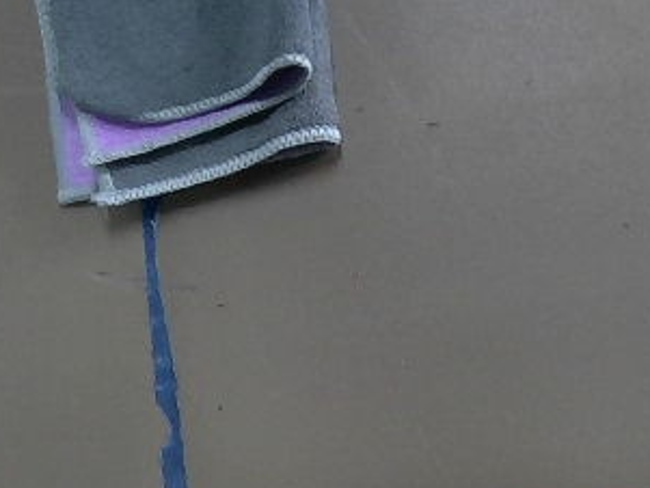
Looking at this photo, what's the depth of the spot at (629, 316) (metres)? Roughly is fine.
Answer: 0.36 m
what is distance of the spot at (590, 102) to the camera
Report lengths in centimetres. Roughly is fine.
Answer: 38 cm
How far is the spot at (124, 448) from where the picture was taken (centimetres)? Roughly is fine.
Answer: 39 cm
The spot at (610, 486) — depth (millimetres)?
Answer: 349 mm
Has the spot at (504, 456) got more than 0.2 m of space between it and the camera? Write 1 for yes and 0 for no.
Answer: 1
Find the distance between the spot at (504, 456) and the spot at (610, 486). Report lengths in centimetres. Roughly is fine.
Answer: 4 cm
